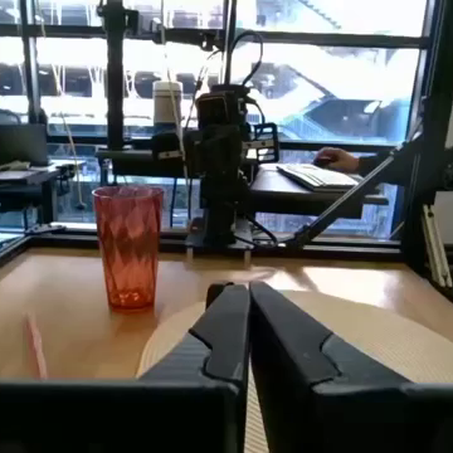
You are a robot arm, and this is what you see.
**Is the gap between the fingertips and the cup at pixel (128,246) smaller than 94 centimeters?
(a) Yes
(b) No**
a

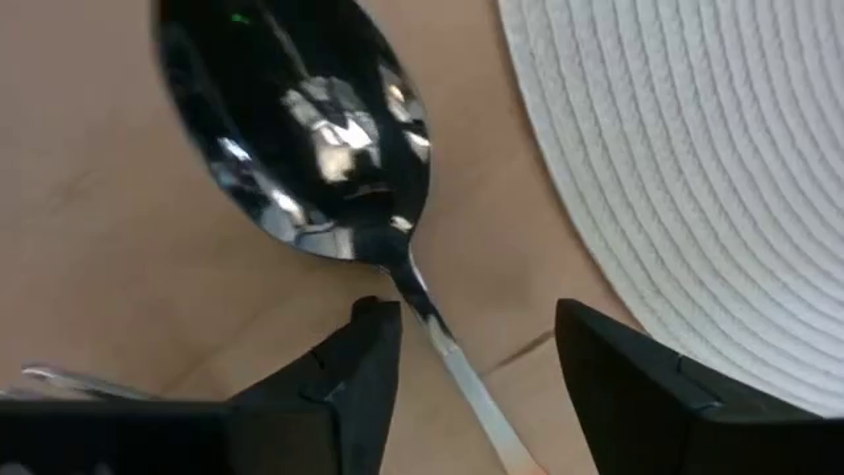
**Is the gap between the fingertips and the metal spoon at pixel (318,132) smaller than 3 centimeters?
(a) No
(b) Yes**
a

